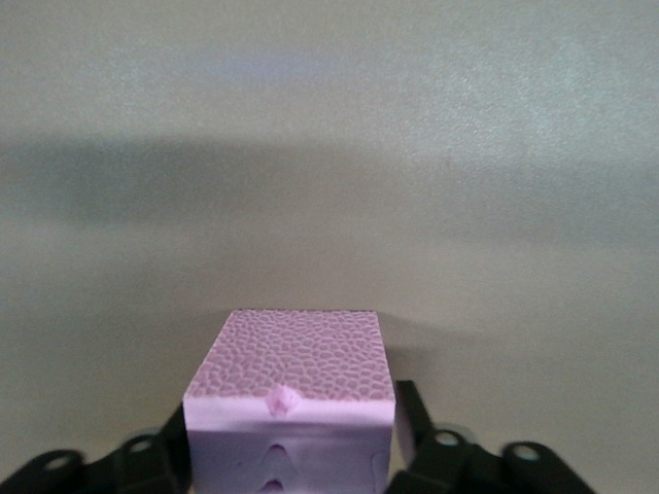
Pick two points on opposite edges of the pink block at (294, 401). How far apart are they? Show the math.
Physical span ≈ 5.9 cm
Edge pixels: (183, 401), (393, 401)
Apparent span = 393 − 183 = 210 px
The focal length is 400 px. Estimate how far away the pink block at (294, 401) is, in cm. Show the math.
Depth = focal length × physical span ÷ apparent span = 400 × 5.9 ÷ 210 = 11.2 cm
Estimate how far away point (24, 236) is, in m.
0.161
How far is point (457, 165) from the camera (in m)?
0.151
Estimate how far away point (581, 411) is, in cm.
17.7
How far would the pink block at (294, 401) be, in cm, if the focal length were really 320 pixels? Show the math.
Depth = focal length × physical span ÷ apparent span = 320 × 5.9 ÷ 210 = 9.0 cm
